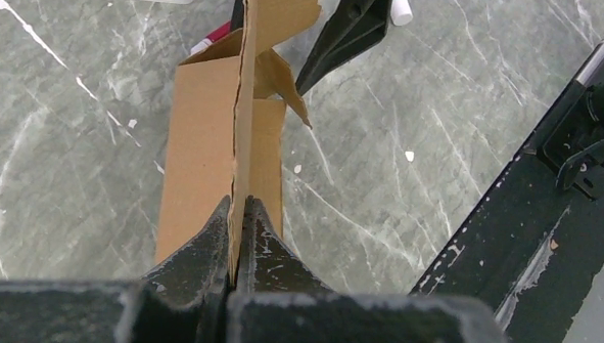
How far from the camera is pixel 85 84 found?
0.350 metres

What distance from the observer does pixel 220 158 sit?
245 millimetres

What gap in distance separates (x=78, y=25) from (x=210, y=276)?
0.369m

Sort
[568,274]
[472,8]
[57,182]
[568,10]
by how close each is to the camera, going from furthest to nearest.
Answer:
[568,10] > [472,8] > [568,274] > [57,182]

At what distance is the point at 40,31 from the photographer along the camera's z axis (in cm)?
35.5

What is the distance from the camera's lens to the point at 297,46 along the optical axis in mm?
417

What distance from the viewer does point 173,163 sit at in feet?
0.846

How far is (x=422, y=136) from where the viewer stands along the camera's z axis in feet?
1.376

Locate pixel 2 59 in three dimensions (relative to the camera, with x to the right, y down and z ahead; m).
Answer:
(-0.248, -0.092, 0.338)

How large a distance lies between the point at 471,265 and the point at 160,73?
0.312 metres

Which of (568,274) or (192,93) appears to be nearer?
(192,93)

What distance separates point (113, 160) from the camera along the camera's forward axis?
337mm

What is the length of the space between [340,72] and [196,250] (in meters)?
0.349

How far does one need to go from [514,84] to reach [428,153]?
0.456 ft

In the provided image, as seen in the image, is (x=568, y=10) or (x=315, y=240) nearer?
(x=315, y=240)

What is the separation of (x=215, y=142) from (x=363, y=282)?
0.178 m

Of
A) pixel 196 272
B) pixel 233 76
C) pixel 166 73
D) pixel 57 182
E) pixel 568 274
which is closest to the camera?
pixel 196 272

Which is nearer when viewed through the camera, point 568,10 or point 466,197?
point 466,197

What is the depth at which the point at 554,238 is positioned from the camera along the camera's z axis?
1.357 feet

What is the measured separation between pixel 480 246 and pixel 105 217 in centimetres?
31.1

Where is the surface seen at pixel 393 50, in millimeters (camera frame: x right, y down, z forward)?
(91, -121, 446)

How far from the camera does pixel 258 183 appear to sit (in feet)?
1.157

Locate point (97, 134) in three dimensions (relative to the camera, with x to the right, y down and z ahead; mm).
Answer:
(-164, -29, 340)
